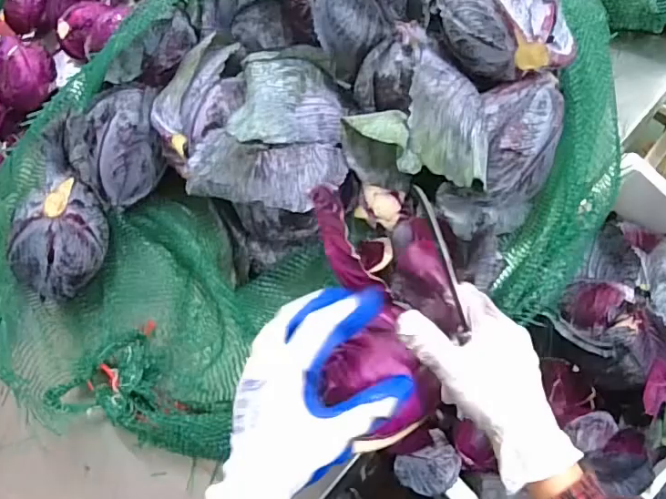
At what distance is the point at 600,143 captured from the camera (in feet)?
1.636

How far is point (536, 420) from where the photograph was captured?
13.42 inches

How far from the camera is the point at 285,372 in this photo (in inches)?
13.34

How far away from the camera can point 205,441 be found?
1.476ft

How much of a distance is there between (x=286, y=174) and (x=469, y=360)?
0.224 m

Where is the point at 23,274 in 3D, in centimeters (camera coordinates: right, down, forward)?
(-33.3, 1.0, 53.6)

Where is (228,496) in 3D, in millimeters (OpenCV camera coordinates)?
(-71, 151, 326)

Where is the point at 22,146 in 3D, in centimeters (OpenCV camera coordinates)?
(-33.3, -12.4, 52.7)

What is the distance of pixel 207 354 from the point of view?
52.5cm

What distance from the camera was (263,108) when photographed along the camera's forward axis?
50.4 cm

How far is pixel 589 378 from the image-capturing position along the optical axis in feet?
2.188

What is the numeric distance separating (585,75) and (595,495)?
1.267 ft

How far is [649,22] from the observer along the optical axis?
60.9 cm

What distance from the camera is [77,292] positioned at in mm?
603
